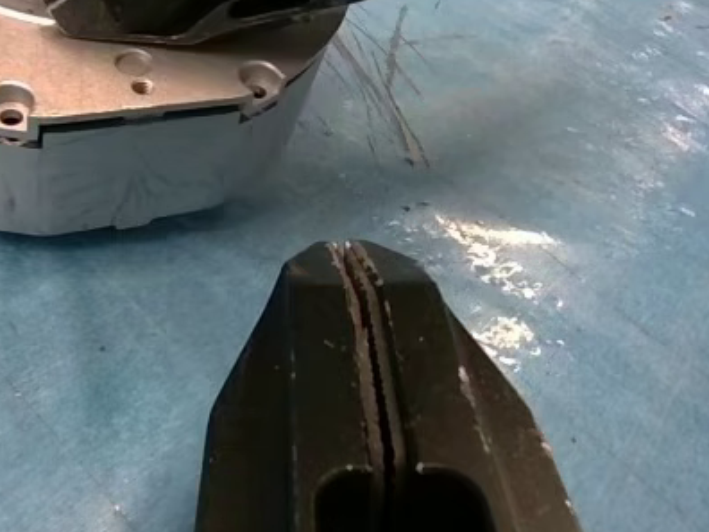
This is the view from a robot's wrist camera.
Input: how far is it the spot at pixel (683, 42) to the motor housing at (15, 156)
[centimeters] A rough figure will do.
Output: About 27 centimeters, straight-line.
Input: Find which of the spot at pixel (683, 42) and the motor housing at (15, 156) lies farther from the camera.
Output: The farther one is the spot at pixel (683, 42).
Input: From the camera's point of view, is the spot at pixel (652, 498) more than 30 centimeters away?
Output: No
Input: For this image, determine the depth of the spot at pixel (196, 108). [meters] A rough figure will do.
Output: Close to 0.09 meters.
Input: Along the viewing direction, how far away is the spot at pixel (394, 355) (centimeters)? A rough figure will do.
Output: I'd say 7 centimeters.
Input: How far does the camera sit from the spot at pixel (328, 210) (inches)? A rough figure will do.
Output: Roughly 5 inches from the viewpoint.
